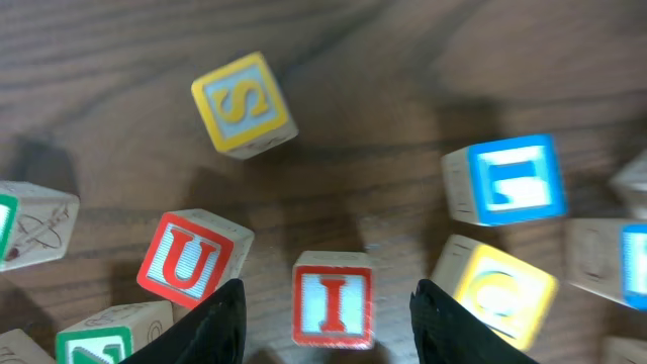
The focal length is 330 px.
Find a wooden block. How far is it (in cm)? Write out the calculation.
Pixel: (331, 273)
Endpoints: (294, 299), (372, 300)
Size in pixels = √((372 − 294)² + (300 − 299)²) = 78 px
Actual size ≈ 2.9 cm
Distance from the camera = focal length × actual size ÷ size in pixels = 330 × 2.9 ÷ 78 = 12.3 cm
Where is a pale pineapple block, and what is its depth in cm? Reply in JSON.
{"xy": [38, 210], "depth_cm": 13.7}
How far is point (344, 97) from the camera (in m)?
0.155
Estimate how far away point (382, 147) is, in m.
0.153
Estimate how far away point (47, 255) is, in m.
0.145
